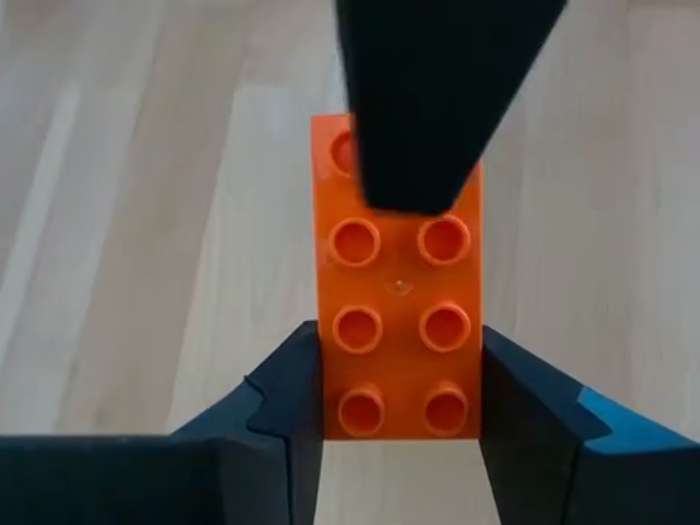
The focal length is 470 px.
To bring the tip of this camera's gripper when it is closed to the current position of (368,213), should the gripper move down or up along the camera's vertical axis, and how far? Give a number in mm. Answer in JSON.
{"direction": "up", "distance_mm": 29}

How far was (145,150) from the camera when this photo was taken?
0.236 meters

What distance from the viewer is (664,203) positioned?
204 mm

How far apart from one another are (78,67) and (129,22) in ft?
0.122

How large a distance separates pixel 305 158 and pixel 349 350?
15.5 centimetres

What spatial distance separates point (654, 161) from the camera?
20.9 cm

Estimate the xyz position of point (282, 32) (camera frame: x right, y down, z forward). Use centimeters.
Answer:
(-3.5, -12.0, 24.7)

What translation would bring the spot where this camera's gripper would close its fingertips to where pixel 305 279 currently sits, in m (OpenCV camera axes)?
(-0.031, -0.013, 0.101)

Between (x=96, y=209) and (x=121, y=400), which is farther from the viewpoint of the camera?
(x=96, y=209)

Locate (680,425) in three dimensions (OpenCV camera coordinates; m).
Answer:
(0.129, 0.063, 0.180)

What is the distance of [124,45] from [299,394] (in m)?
0.256

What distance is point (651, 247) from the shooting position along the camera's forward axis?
199 mm

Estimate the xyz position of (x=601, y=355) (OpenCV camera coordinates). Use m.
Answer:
(0.103, 0.038, 0.190)

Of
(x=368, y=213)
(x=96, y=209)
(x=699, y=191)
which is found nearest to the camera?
(x=368, y=213)

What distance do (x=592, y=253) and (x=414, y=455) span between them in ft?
0.374

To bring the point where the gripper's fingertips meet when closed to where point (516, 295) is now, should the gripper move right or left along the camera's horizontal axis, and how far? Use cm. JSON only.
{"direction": "right", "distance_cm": 6.0}

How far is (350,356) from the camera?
9.0cm

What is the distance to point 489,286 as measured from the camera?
0.201 meters

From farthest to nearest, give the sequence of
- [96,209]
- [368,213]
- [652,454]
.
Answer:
[96,209] → [368,213] → [652,454]

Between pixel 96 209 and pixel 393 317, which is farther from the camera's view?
pixel 96 209

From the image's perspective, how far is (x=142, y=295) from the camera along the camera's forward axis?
0.709 feet

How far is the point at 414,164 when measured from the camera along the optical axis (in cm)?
6.1

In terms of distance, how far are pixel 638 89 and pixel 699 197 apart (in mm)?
58

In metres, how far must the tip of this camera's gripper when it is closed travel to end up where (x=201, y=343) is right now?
0.125

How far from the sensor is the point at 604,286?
0.197 metres

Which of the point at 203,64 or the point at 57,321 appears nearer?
the point at 57,321

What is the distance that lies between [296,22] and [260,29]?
2.0 centimetres
